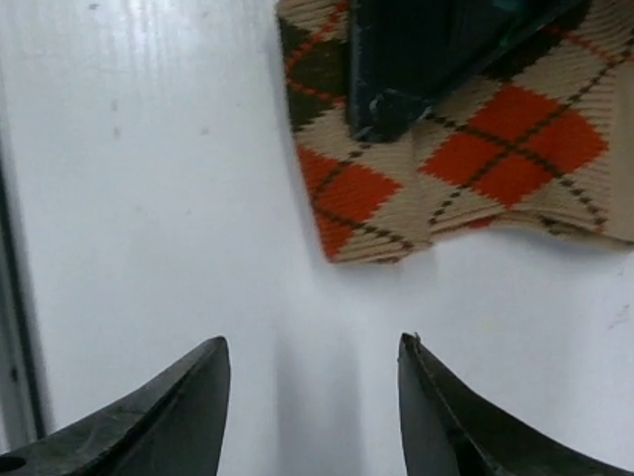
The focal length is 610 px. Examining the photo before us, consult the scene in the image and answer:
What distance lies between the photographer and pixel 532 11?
0.454 ft

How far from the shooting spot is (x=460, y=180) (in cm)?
18.6

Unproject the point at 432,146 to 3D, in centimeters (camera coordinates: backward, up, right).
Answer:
(-18.5, 2.8, 3.5)

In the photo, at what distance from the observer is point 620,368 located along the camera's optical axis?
0.205m

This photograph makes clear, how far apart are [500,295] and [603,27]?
87mm

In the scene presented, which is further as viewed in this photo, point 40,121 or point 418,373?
point 40,121

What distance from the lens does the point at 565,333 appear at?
203 mm

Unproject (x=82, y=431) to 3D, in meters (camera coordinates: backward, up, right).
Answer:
(-0.089, -0.029, -0.035)

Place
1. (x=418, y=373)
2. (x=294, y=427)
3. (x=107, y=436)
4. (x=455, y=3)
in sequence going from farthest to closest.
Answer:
(x=294, y=427)
(x=455, y=3)
(x=418, y=373)
(x=107, y=436)

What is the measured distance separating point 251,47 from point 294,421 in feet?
0.403

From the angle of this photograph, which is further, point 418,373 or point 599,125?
point 599,125

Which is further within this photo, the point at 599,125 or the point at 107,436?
the point at 599,125

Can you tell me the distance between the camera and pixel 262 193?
194mm

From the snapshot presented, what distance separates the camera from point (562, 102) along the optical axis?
0.176 metres

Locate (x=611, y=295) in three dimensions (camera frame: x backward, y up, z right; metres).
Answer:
(-0.201, -0.020, 0.100)

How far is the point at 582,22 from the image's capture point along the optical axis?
0.174 meters

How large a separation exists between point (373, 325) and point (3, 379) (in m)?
0.125

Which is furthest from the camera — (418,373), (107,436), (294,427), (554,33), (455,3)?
(294,427)

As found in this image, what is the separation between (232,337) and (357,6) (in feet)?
0.365

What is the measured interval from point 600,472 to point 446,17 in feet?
0.355

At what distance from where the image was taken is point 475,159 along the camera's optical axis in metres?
0.183

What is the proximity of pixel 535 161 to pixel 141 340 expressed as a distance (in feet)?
0.450

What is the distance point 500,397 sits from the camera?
8.13 inches
